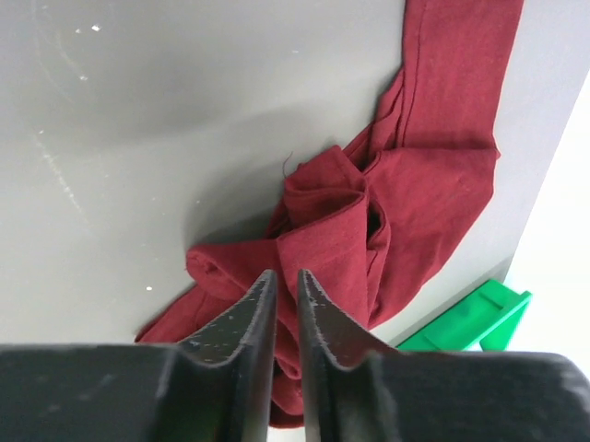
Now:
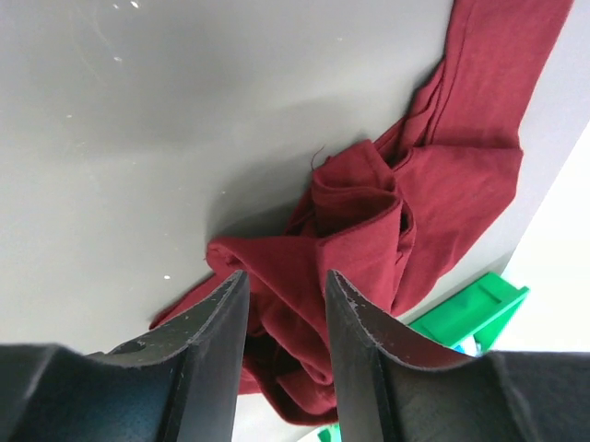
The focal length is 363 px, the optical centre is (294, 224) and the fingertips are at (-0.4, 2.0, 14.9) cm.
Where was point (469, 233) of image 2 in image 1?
[452, 234]
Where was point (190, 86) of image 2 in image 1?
[156, 100]
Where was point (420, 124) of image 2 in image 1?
[387, 128]
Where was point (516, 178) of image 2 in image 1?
[492, 176]
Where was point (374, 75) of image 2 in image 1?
[336, 84]
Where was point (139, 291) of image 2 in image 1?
[123, 303]
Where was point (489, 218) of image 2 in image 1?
[470, 218]
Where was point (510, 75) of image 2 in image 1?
[473, 78]
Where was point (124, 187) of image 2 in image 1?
[101, 199]
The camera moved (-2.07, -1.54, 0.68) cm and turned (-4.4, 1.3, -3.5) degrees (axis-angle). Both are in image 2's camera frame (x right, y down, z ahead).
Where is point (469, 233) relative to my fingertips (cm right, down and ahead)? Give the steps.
In image 1: (452, 234)
Lens distortion: small
Corrected for the turn = (452, 234) rotated by (4.4, -1.3, 3.5) degrees = (442, 215)
Shift in x = 442 − 469 = -27 px
Pixels from centre = 442 − 294 = 148 px
Depth = (focal length × move right − pixels from centre × move ahead) ÷ shift = (363 × (-2.07) − 148 × 0.68) ÷ (-27) = (-751.41 − 100.64) ÷ (-27) = -852.05 ÷ (-27) = 31.6 cm
Right of the camera ≈ 15.4 cm
Down from the camera ≈ 0.8 cm
From the fingertips = (right, down, depth) − fingertips = (15.4, 0.8, 31.6) − (-0.4, 2.0, 14.9) = (15.8, -1.2, 16.7) cm
Would the fingertips close on that exact spot? no
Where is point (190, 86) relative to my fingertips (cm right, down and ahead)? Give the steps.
In image 1: (156, 100)
Lens distortion: small
Corrected for the turn = (156, 100) rotated by (4.4, -1.3, 3.5) degrees = (151, 58)
Shift in x = 151 − 190 = -39 px
Pixels from centre = 151 − 294 = -143 px
Depth = (focal length × move right − pixels from centre × move ahead) ÷ shift = (363 × (-2.07) − (-143) × 0.68) ÷ (-39) = (-751.41 − (-97.24)) ÷ (-39) = -654.17 ÷ (-39) = 16.8 cm
Right of the camera = (x − centre x) × depth ÷ focal length = (190 − 294) × 16.8 ÷ 363 = -4.8 cm
Down from the camera = (y − centre y) × depth ÷ focal length = (86 − 224) × 16.8 ÷ 363 = -6.4 cm
From the fingertips = (right, down, depth) − fingertips = (-4.8, -6.4, 16.8) − (-0.4, 2.0, 14.9) = (-4.4, -8.4, 1.9) cm
Would the fingertips close on that exact spot? no
